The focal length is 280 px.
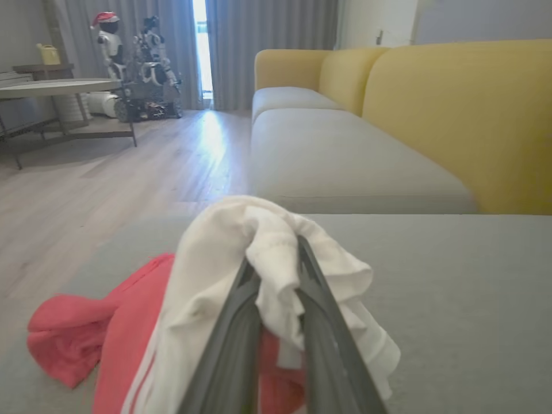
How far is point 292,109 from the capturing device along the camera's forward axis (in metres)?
1.512

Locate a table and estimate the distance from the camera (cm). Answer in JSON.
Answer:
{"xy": [54, 88], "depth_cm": 163.4}

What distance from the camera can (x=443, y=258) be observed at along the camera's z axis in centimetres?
36.4

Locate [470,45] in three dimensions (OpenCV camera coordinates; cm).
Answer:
(58.5, -48.6, 83.1)

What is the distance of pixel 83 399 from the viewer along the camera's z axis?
0.214 meters

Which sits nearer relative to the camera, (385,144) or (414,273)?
(414,273)

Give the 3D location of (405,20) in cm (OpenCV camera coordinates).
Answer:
(80.4, -115.4, 173.8)

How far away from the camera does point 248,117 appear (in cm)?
328.9

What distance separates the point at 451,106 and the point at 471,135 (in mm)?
139

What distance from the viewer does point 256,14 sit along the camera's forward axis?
326.9cm

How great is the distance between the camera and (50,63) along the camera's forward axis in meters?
2.423

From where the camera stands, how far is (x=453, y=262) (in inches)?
13.94

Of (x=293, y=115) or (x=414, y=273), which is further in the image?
(x=293, y=115)

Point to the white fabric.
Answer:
[232,259]

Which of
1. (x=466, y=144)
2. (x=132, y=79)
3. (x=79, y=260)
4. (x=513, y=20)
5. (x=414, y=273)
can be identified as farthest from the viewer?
(x=132, y=79)

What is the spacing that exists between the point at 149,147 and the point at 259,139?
55.56 inches

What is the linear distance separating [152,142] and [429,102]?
201.0cm

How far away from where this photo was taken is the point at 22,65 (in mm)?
2427

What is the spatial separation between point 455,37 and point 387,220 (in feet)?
4.798
